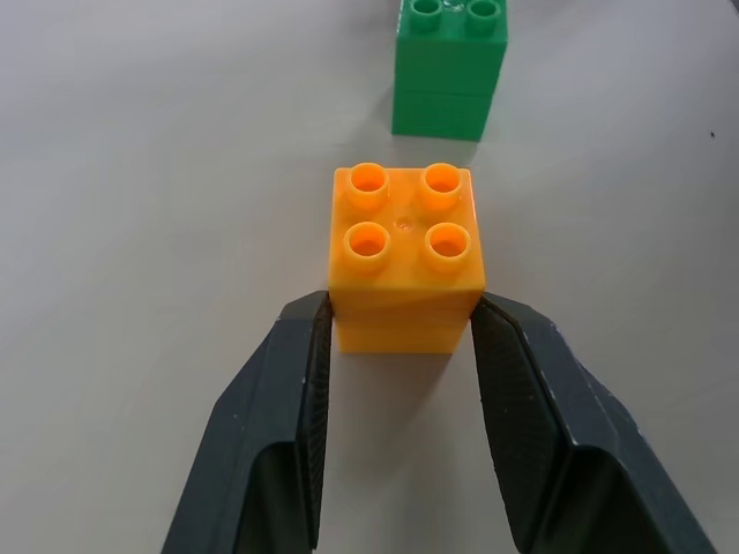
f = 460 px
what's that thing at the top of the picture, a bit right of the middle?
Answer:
a green toy building block
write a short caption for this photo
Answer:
a gripper lines up with an orange toy block, with a green one behind it.
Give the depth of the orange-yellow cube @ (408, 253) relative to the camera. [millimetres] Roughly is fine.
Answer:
94mm.
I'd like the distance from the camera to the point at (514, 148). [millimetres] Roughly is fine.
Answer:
156mm.
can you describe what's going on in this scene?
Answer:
two dark gripper fingers reach in from the bottom, on either side of an orange toy block with four round studs. a green block sits behind it, partly cut off by the top edge. they're both on a plain, light grey surface.
